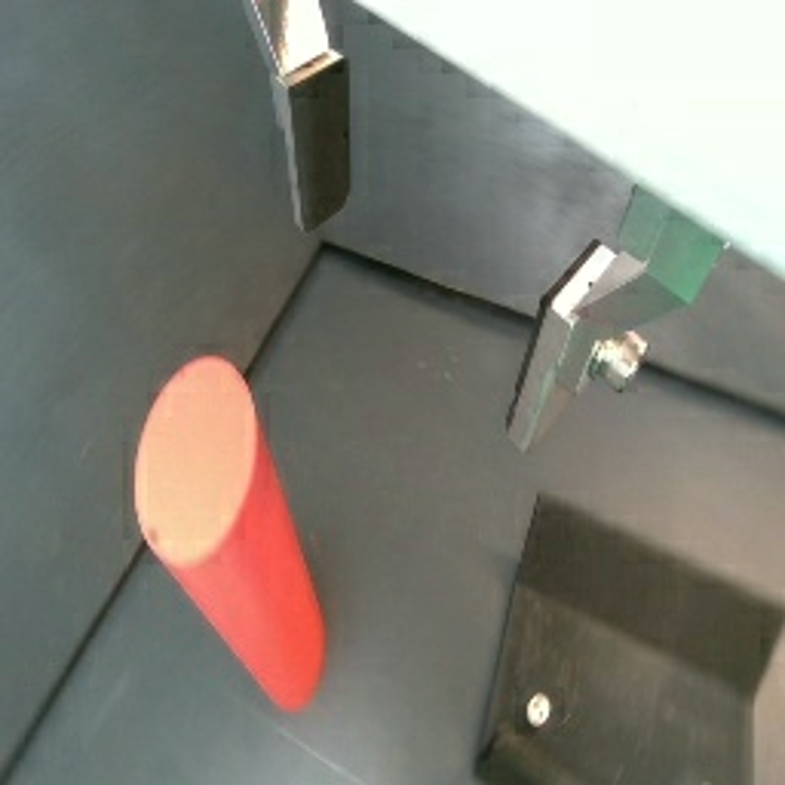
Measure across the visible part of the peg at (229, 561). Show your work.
Actual span ≈ 14.5 cm
Edge pixels: (169, 381), (277, 704)
Apparent span = √((277 − 169)² + (704 − 381)²) = 341 px
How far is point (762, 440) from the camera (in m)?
0.31
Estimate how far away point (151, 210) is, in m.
0.31
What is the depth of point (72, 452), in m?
0.27
